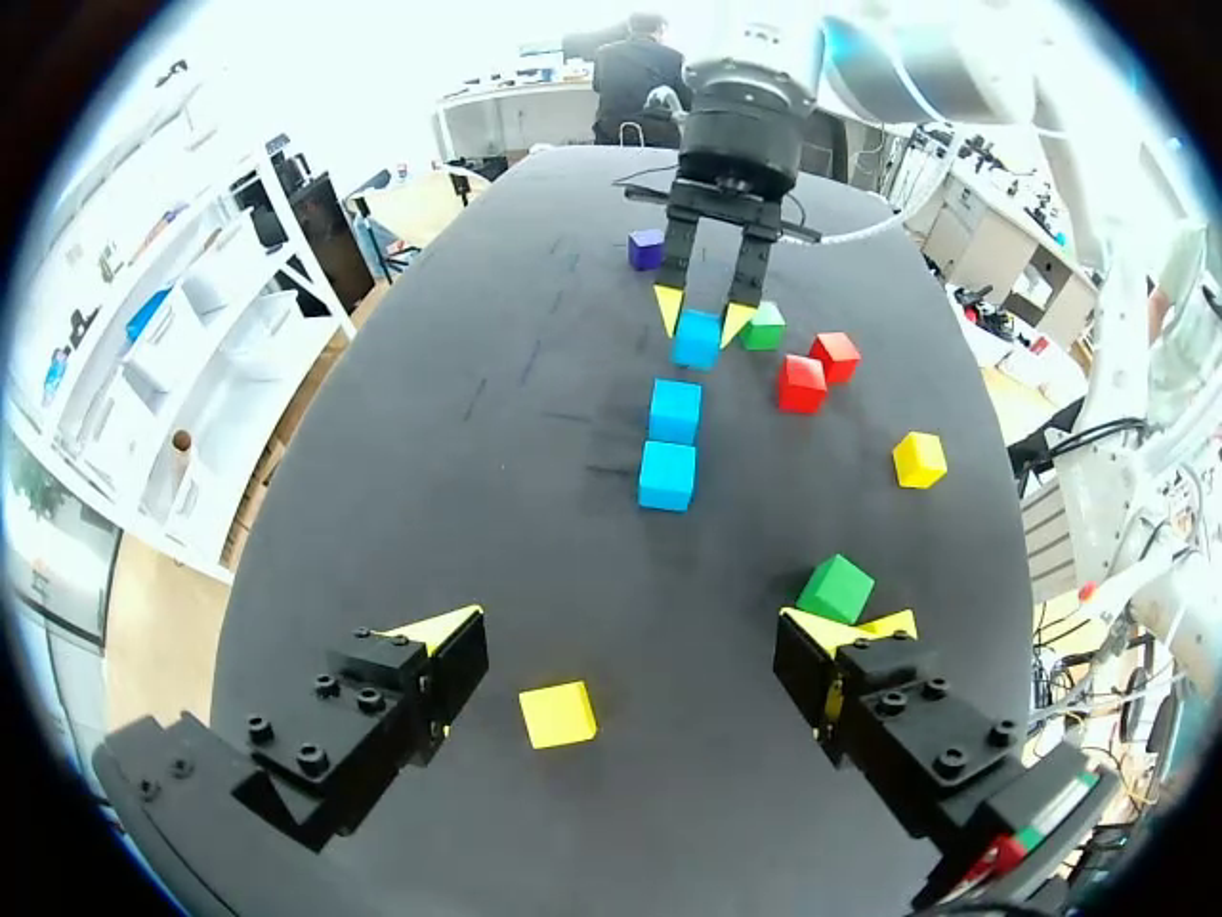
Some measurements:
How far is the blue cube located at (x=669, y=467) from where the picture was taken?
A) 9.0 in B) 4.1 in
A)
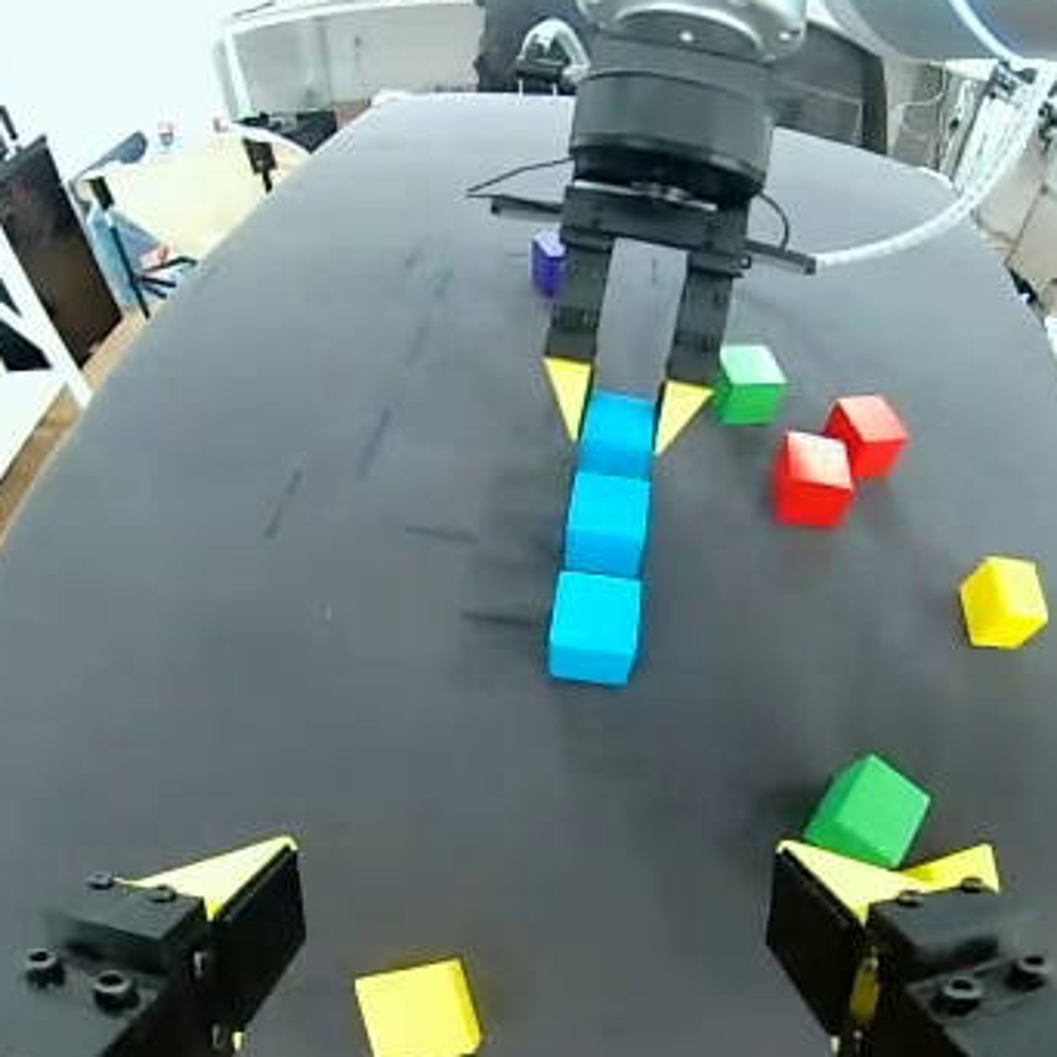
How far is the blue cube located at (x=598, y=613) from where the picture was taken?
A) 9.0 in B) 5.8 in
A)
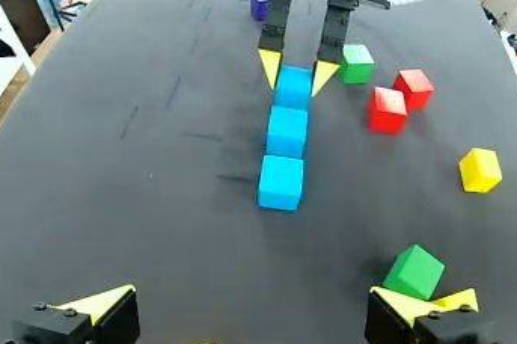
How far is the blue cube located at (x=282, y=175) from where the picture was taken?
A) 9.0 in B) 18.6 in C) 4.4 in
A)
